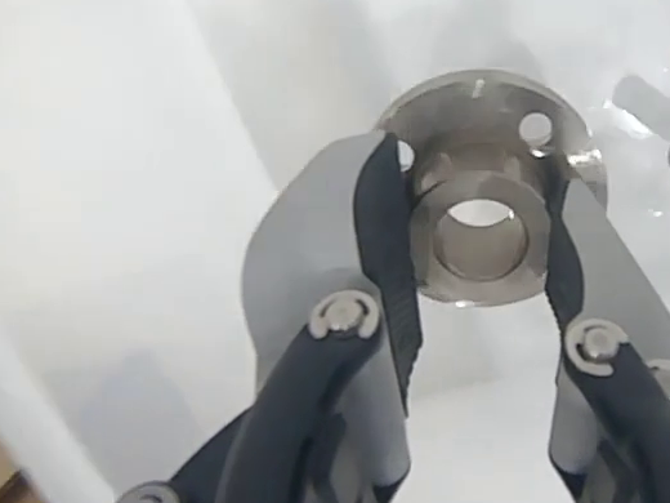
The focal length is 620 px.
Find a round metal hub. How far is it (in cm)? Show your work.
Position in the image: (483, 136)
Endpoints: (472, 69), (529, 296)
Size in pixels = √((529 - 472)² + (296 - 69)²) = 234 px
Actual size ≈ 5.0 cm
Depth = focal length × actual size / size in pixels = 620 × 5.0 / 234 = 13.2 cm
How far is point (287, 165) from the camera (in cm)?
17.7
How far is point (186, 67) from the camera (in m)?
0.17
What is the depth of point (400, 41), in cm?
16.4
